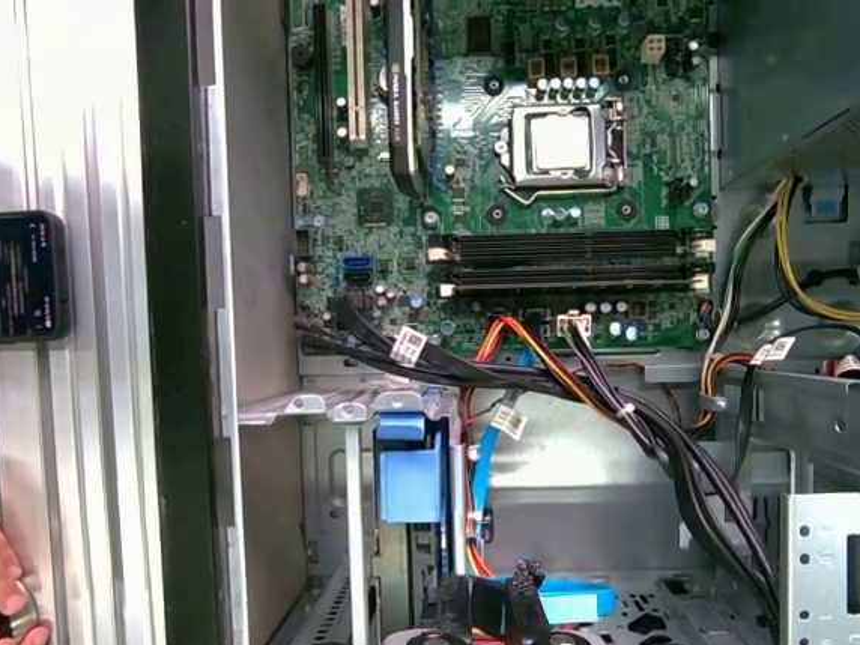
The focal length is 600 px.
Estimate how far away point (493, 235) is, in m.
0.34
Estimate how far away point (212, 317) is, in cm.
20.2
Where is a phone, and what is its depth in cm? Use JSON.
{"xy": [20, 277], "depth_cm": 36.4}
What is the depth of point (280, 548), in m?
0.31
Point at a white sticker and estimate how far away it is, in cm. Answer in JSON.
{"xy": [411, 342], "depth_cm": 28.0}
